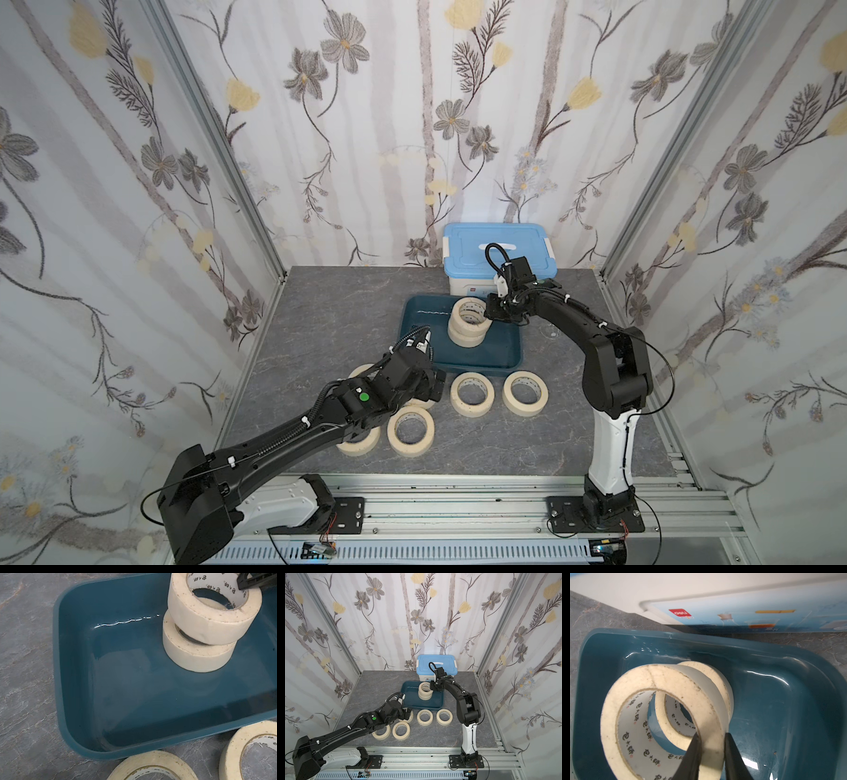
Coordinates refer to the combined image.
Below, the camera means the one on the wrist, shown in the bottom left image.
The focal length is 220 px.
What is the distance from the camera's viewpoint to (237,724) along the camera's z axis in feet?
0.688

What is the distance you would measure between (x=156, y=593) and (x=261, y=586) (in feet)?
0.524

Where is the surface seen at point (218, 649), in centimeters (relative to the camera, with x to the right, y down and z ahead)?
(11.5, -3.5, 29.9)

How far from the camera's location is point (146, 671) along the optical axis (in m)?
0.337

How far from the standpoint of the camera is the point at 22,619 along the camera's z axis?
1.379ft

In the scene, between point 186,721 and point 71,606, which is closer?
point 186,721

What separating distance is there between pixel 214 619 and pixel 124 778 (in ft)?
0.657

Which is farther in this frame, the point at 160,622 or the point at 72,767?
the point at 160,622

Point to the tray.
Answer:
(147,700)

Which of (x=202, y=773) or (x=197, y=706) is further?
(x=197, y=706)

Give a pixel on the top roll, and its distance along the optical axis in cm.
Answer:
(208,613), 26.1 cm

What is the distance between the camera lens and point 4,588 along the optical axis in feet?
1.523

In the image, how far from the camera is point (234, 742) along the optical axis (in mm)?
235

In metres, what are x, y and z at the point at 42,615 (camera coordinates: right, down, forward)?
(-0.157, -0.094, 0.422)

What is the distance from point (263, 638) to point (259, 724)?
0.563 feet

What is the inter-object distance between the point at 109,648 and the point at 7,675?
0.497 ft

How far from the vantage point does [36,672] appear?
362 millimetres

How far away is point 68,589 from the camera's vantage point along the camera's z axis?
0.334 meters

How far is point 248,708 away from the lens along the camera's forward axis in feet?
0.947
